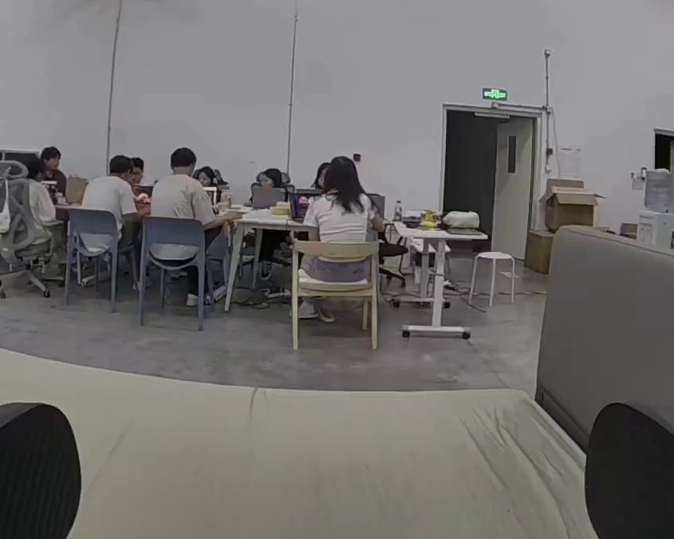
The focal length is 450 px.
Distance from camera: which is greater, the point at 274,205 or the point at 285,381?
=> the point at 274,205
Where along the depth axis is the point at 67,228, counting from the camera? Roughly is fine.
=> approx. 3.6m
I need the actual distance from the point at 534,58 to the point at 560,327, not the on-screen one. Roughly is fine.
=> approx. 5.9m
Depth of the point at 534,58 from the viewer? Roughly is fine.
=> approx. 5.6m
